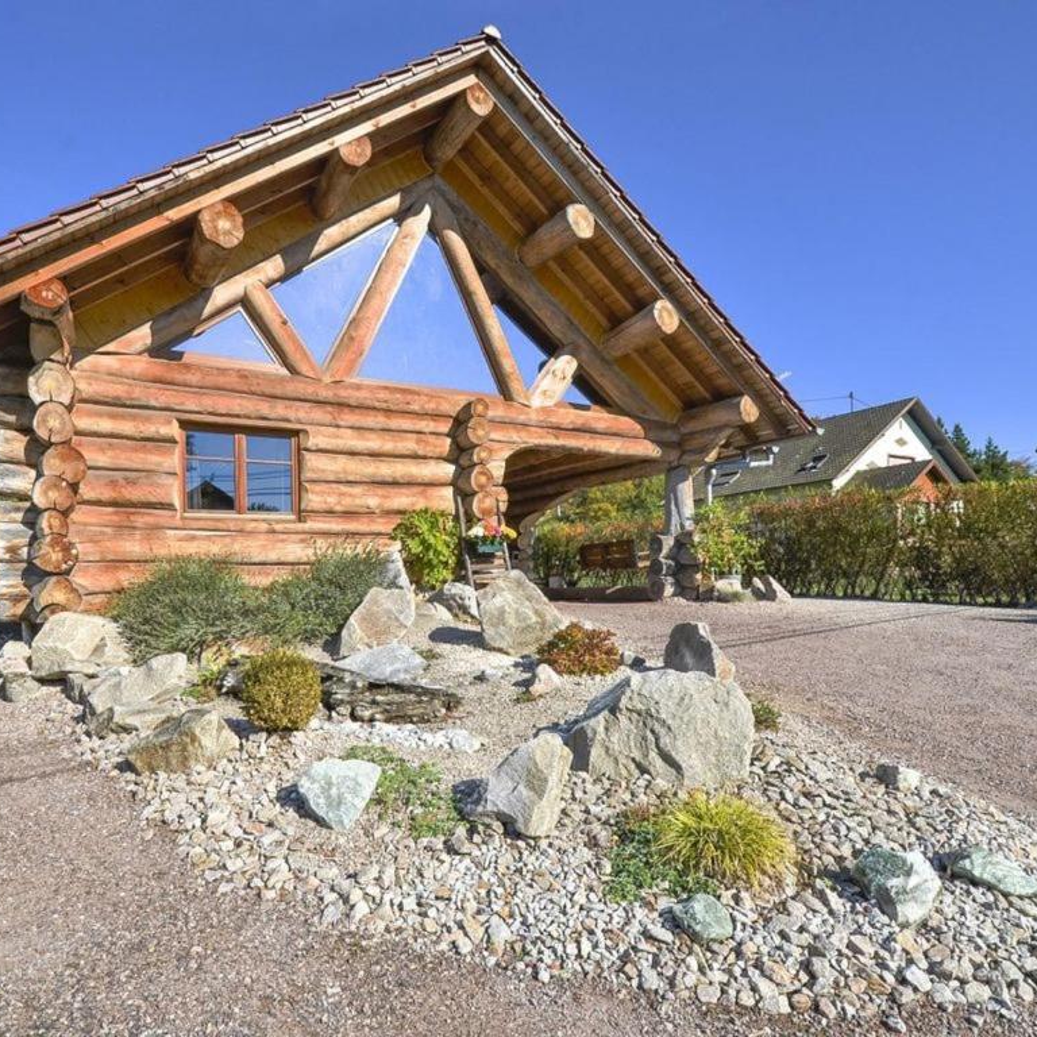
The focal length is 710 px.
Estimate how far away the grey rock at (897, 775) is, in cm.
425.4
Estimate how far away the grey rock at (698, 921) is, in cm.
304.7
